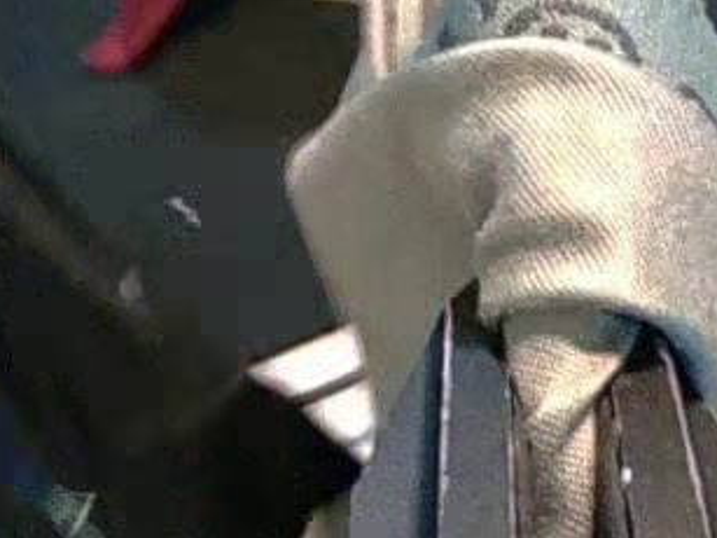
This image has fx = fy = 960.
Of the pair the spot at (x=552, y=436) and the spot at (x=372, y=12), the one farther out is the spot at (x=372, y=12).
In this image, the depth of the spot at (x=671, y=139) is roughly 9.1cm.
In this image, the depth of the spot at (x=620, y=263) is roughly 8.2cm.
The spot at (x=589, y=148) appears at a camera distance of 8.7cm.
